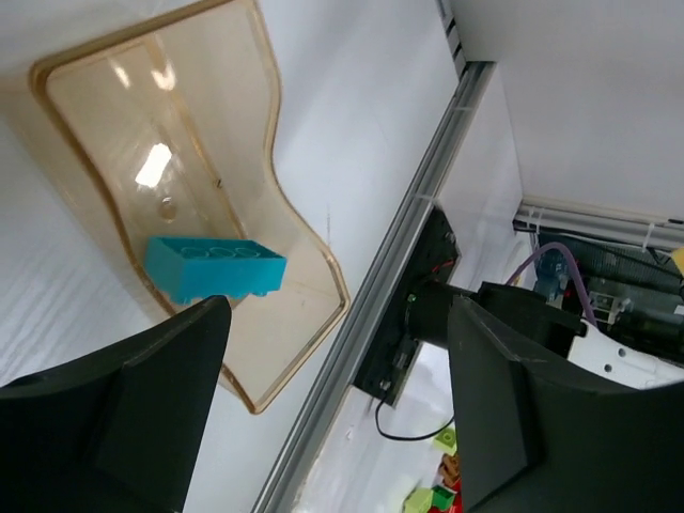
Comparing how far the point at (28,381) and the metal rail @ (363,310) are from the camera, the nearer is the point at (28,381).
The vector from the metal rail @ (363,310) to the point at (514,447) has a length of 29 cm.
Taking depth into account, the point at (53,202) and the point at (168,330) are 10 cm apart.
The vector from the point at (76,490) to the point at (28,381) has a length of 2 cm.
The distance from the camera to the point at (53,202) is 17 cm.
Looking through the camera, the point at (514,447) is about 8 cm away.
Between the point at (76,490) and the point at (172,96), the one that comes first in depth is the point at (76,490).
